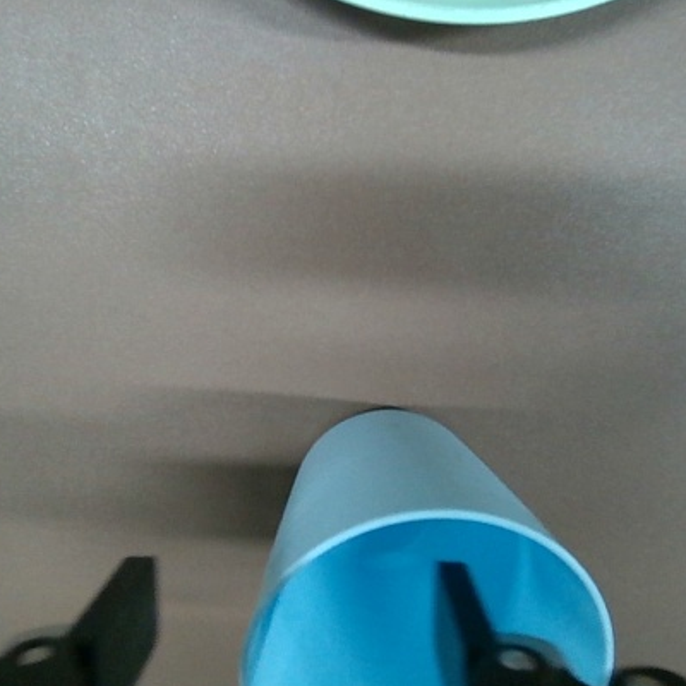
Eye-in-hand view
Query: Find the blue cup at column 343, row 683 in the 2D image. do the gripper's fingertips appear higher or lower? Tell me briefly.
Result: In the 2D image, the gripper's fingertips appear higher than the blue cup at column 343, row 683.
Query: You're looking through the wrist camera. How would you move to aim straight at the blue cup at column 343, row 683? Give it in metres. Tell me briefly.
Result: Move 0.01 metres right and 0.02 metres down.
